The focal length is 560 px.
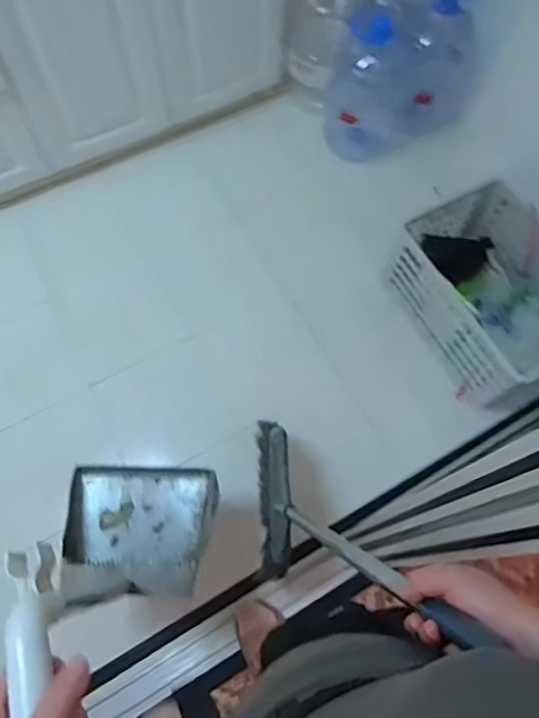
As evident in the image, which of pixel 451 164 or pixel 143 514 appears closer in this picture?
pixel 143 514

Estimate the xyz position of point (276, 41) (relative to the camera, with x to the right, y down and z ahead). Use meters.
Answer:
(0.021, -0.960, 1.580)

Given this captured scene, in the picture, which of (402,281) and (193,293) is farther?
(193,293)

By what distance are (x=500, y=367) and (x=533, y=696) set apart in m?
1.041

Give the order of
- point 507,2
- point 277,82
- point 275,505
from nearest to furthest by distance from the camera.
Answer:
point 275,505 → point 507,2 → point 277,82

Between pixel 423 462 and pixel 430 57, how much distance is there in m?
1.204

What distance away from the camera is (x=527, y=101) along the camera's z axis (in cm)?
147.6

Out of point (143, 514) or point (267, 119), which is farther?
point (267, 119)

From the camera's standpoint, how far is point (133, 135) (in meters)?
1.577

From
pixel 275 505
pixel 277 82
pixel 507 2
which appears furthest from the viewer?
pixel 277 82

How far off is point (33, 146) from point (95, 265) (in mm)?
438

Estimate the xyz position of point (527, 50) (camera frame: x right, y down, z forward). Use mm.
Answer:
(707, -844, 1444)

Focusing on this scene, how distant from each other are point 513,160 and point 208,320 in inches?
39.88

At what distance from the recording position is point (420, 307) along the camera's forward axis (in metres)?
1.450

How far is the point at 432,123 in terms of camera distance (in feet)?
5.657

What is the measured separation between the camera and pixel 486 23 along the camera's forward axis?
5.019 ft

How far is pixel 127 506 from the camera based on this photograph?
3.681ft

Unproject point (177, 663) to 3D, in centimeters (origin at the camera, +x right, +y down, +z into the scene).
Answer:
(-18.8, 60.9, 122.8)

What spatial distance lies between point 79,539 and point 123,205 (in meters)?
1.198

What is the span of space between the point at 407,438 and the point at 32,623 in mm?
1289

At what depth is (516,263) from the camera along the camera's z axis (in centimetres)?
149.3

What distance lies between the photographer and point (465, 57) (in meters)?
1.586

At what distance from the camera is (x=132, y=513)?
111.9 cm
